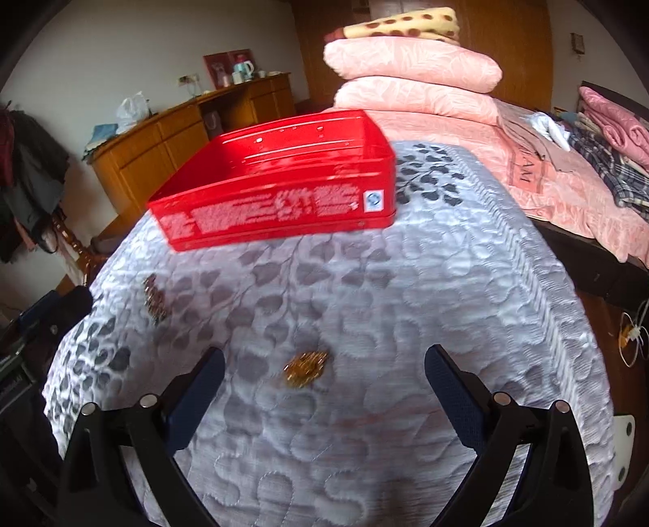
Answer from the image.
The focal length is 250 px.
How far does the camera sit from pixel 377,106?
(A) 156.3 cm
(B) 36.1 cm
(C) 75.1 cm
Answer: C
How far does the camera sit from pixel 144,359?
(A) 27.3 cm
(B) 15.8 cm
Answer: B
How far does the camera sit from pixel 163,124?
(A) 63.2 cm
(B) 115.7 cm
(C) 211.9 cm
(D) 388.1 cm
Answer: B
